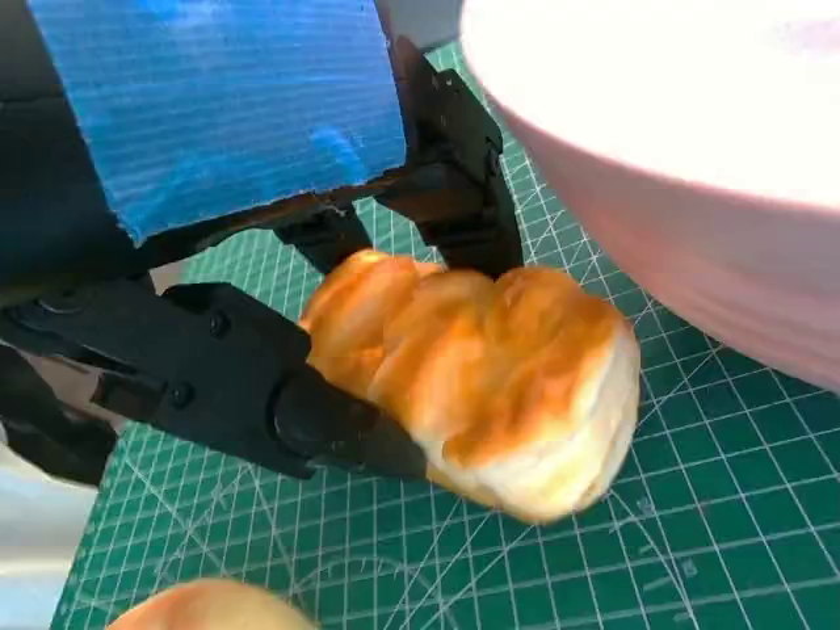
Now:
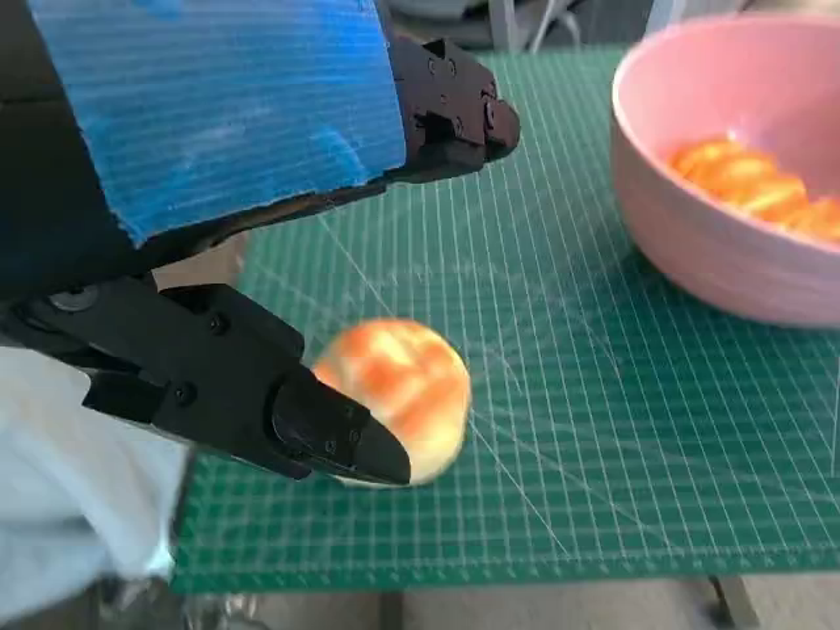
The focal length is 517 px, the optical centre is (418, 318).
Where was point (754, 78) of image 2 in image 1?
out of view
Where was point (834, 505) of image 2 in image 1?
out of view
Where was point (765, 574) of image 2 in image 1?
out of view
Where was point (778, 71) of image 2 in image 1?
out of view
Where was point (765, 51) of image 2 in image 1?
out of view
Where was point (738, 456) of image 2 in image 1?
out of view
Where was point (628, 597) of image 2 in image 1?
out of view
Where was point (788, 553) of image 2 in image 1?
out of view
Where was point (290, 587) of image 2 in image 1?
out of view
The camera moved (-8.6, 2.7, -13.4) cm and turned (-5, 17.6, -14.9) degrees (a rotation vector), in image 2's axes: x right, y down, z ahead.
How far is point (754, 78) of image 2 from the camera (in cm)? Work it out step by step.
In image 1: out of view, so can't triangulate
Depth by eye ≈ 30.1 cm
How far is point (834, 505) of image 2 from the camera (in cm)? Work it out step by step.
In image 1: out of view, so can't triangulate
Depth by eye ≈ 21.8 cm
